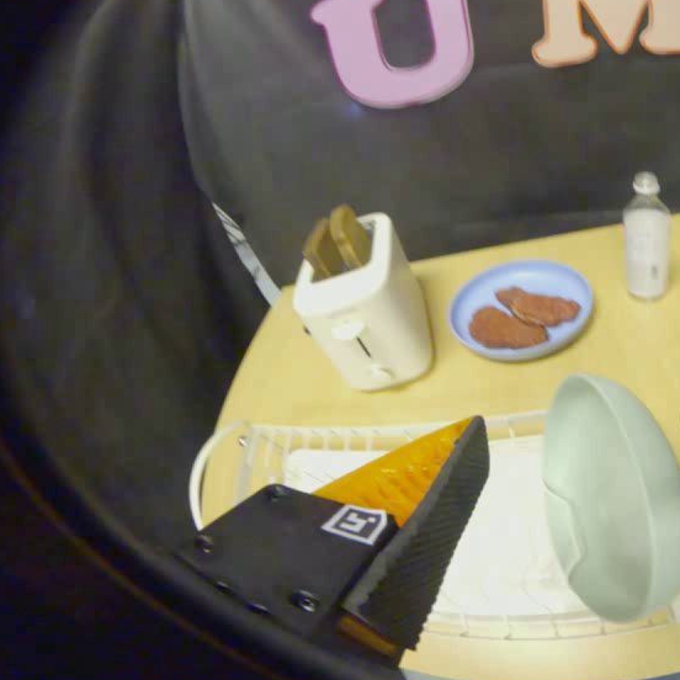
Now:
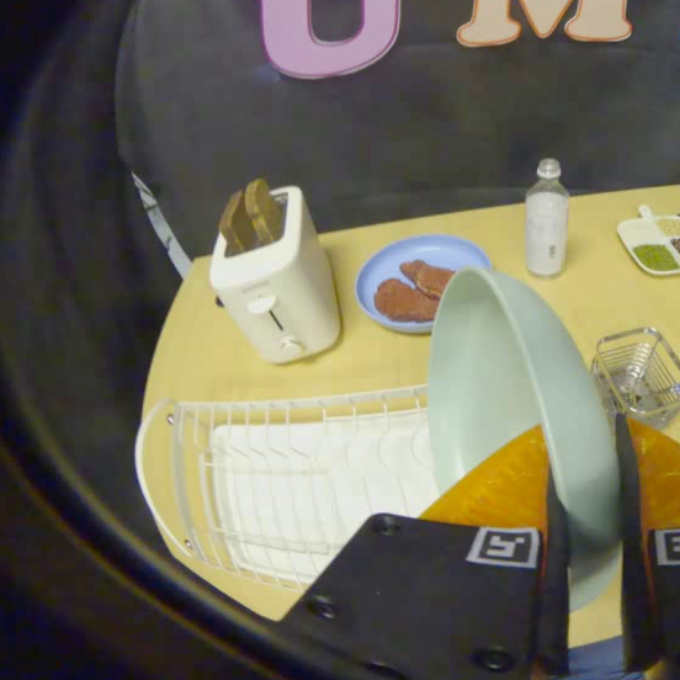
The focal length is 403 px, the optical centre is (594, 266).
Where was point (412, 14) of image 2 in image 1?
[483, 35]
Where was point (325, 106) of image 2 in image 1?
[407, 134]
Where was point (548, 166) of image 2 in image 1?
[645, 181]
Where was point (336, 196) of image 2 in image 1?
[427, 224]
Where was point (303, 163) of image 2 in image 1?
[390, 190]
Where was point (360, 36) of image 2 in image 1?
[434, 61]
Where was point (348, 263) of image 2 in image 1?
[441, 291]
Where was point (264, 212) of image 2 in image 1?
[350, 239]
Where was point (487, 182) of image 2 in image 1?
[580, 205]
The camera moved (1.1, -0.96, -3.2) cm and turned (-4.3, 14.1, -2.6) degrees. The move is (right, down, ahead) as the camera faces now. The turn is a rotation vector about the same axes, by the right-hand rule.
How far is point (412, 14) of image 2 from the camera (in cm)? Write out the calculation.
Same point in image 1: (483, 35)
Lens distortion: too large to triangulate
Depth ~ 51.0 cm
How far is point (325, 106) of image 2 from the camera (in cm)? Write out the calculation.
Same point in image 1: (407, 134)
Lens distortion: too large to triangulate
Depth ~ 56.6 cm
